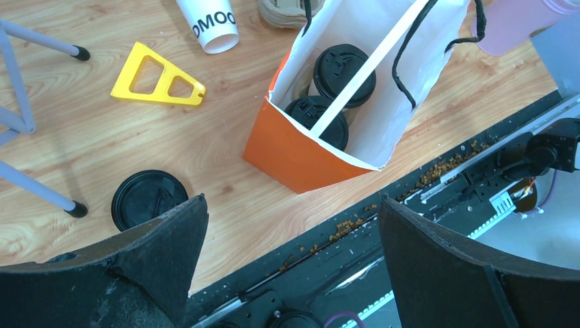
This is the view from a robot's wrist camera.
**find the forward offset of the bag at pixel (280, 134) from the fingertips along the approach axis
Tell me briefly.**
Close to 0.106 metres.

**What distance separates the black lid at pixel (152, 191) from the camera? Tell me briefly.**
Estimated at 0.392 metres.

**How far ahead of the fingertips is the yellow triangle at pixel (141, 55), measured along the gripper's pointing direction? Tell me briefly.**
Close to 0.335 metres.

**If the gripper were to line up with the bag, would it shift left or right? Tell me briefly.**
Left, judging by the image.

